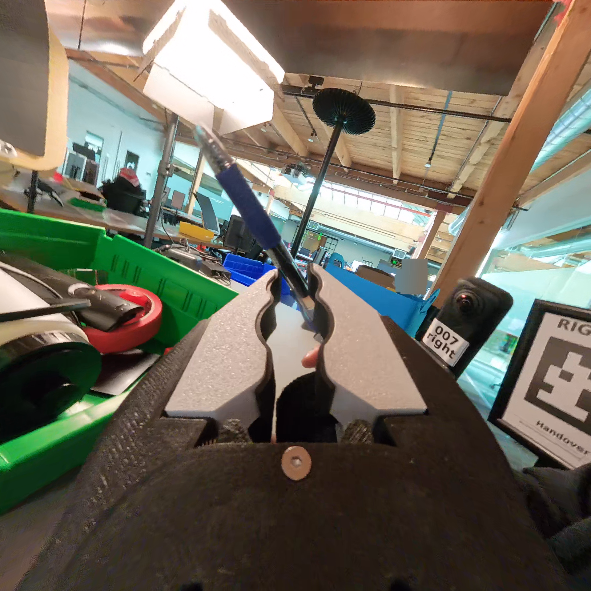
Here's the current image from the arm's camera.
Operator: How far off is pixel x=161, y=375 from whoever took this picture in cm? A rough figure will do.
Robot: ~7 centimeters
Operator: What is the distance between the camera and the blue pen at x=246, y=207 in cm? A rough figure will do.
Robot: ~11 centimeters
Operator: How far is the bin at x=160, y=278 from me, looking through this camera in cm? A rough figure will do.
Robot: ~33 centimeters
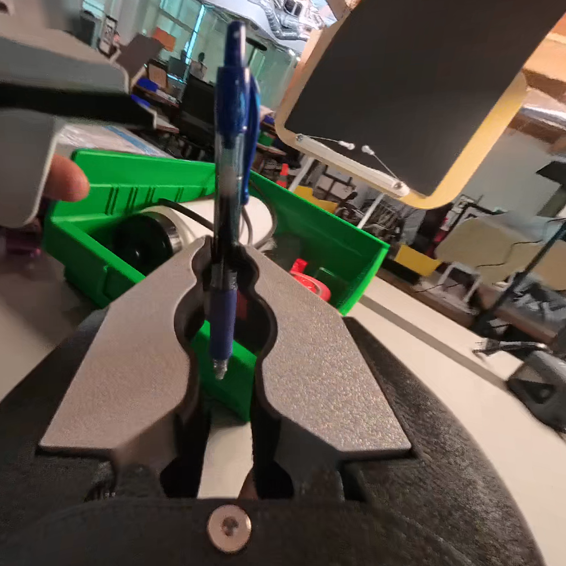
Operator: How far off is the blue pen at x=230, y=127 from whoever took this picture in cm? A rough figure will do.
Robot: ~11 centimeters
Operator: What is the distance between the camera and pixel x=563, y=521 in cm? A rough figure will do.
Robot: ~33 centimeters
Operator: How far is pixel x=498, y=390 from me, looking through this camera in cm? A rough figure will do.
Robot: ~50 centimeters
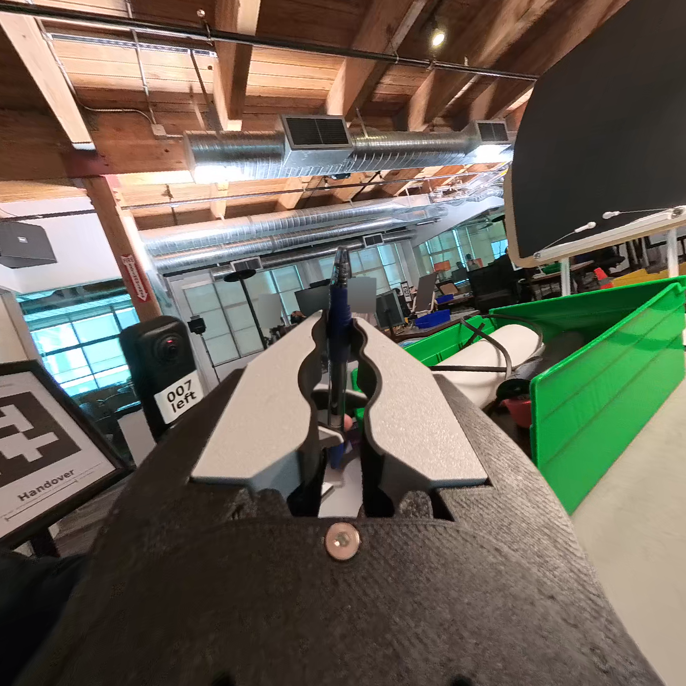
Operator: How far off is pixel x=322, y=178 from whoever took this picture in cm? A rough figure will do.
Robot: ~441 centimeters
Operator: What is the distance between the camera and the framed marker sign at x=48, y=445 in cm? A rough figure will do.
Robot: ~52 centimeters
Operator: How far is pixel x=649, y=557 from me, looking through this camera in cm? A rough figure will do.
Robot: ~15 centimeters
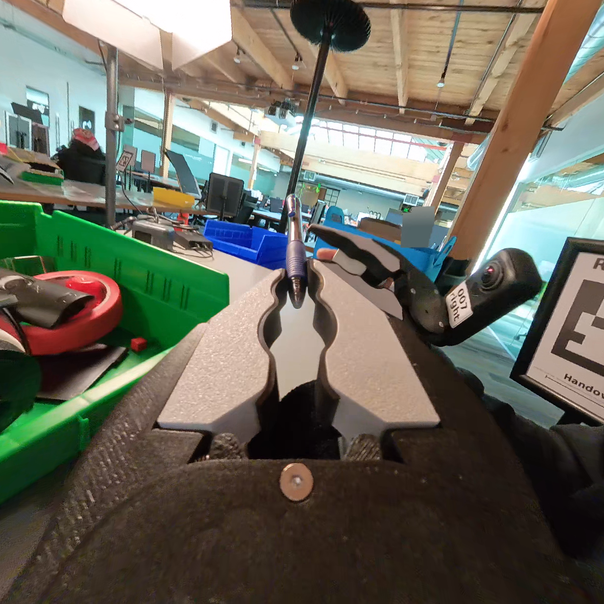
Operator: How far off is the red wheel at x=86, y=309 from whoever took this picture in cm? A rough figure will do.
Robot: ~24 centimeters
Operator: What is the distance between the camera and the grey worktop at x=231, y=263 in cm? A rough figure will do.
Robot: ~68 centimeters
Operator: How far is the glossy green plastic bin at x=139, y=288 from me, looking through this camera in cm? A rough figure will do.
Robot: ~29 centimeters
